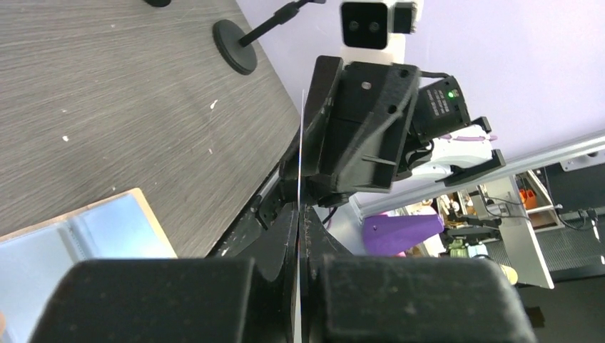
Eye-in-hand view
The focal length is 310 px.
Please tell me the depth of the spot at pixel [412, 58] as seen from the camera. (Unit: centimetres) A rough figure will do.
Measured from the camera, the spot at pixel [412, 58] is 67 centimetres away.
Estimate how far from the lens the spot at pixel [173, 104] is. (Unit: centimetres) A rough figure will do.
The camera is separated from the spot at pixel [173, 104] by 42 centimetres.
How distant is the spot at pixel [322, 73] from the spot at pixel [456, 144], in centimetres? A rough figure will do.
The segment joining the spot at pixel [456, 144] and the spot at pixel [322, 73] has a length of 30 centimetres.
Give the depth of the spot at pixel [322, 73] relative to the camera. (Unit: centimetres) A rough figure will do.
Looking through the camera, the spot at pixel [322, 73] is about 25 centimetres away.
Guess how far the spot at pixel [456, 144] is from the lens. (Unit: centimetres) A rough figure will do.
The spot at pixel [456, 144] sits 46 centimetres from the camera.
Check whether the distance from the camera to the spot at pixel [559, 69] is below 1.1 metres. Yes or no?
yes
